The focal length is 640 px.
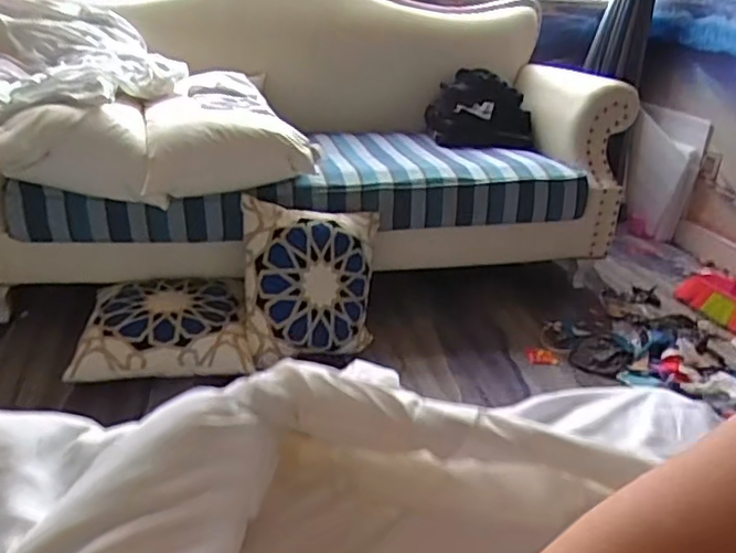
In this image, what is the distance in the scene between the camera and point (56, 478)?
1.557 feet

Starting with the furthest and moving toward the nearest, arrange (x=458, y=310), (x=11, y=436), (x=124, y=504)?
(x=458, y=310) > (x=11, y=436) > (x=124, y=504)

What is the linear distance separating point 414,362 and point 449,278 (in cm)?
36.5

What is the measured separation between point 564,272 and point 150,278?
1219 mm

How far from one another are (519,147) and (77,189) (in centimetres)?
131.7

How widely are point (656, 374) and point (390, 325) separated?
670mm

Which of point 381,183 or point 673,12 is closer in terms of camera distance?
point 381,183

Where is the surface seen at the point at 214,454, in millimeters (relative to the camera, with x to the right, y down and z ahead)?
(-98, 113, 411)

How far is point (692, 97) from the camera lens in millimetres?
2362

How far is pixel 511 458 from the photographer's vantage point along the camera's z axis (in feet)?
1.63

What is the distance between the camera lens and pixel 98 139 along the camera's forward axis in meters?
1.49

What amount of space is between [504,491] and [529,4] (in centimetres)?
239.8

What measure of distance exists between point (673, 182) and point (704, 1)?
71.8 centimetres

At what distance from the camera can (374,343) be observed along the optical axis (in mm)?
1660

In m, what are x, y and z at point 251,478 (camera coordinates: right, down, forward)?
(-0.077, 0.134, 0.426)

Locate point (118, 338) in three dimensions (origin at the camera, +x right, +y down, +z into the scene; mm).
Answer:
(-560, 139, 1442)

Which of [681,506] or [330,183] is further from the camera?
[330,183]

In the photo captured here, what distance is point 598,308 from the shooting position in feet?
6.22

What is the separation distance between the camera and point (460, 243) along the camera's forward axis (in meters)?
1.82

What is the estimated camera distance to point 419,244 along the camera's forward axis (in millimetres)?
1764

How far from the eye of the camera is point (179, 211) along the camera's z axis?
1.57 metres

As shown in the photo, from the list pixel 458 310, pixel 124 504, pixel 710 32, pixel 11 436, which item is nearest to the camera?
pixel 124 504

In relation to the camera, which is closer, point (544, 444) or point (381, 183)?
point (544, 444)
